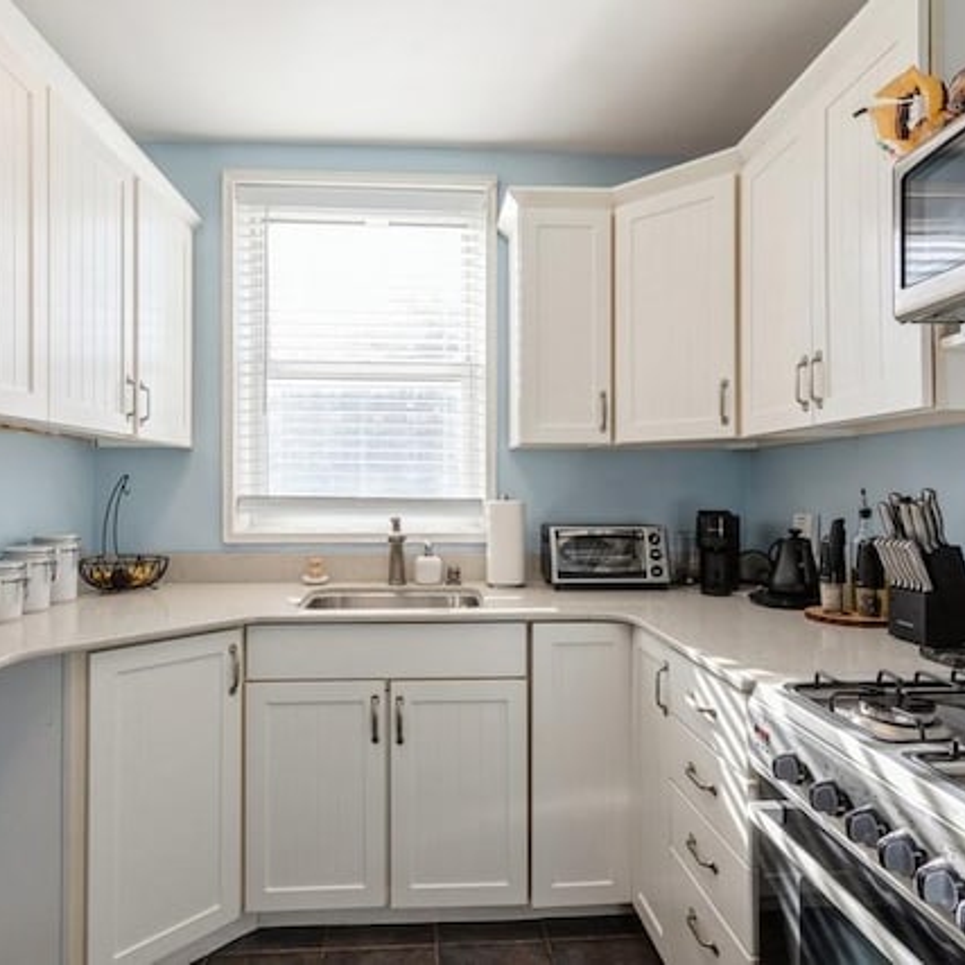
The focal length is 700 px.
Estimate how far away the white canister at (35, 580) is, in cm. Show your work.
Endpoints: (25, 541), (47, 609)
Physical size ≈ 20.4 cm
Size in pixels = √((47 - 25)² + (609 - 541)²) = 71 px
Depth = focal length · physical size / size in pixels = 700 · 20.4 / 71 = 201.1 cm
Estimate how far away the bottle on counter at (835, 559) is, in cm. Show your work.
Endpoints: (835, 517), (834, 612)
Physical size ≈ 26.7 cm
Size in pixels = √((835 - 834)² + (612 - 517)²) = 95 px
Depth = focal length · physical size / size in pixels = 700 · 26.7 / 95 = 196.7 cm
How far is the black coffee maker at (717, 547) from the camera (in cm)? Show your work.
Endpoints: (717, 509), (717, 595)
Physical size ≈ 29.8 cm
Size in pixels = 595 - 509 = 86 px
Depth = focal length · physical size / size in pixels = 700 · 29.8 / 86 = 242.6 cm
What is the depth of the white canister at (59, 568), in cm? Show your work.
Endpoints: (55, 534), (55, 604)
Physical size ≈ 21.6 cm
Size in pixels = 604 - 534 = 70 px
Depth = focal length · physical size / size in pixels = 700 · 21.6 / 70 = 216.0 cm
